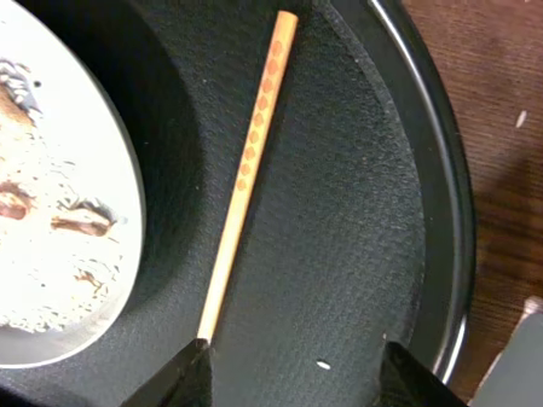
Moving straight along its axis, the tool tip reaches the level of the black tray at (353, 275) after 8.5 cm.
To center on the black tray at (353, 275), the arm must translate right.
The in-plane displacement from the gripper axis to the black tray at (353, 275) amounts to 3.0 cm to the right and 3.1 cm down.
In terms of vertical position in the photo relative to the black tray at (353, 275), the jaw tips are further down.
